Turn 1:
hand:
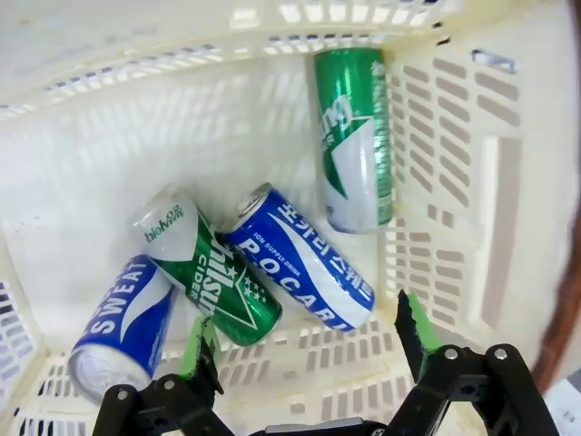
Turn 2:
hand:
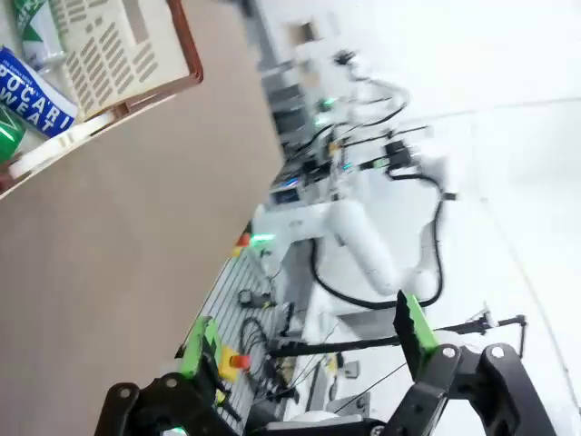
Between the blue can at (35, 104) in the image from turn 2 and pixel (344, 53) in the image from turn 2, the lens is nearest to the blue can at (35, 104) in the image from turn 2.
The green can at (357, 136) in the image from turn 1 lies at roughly 21.6 centimeters from the camera.
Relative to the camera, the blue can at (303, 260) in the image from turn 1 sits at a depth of 23.3 centimeters.
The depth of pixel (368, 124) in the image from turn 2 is 265.9 centimeters.
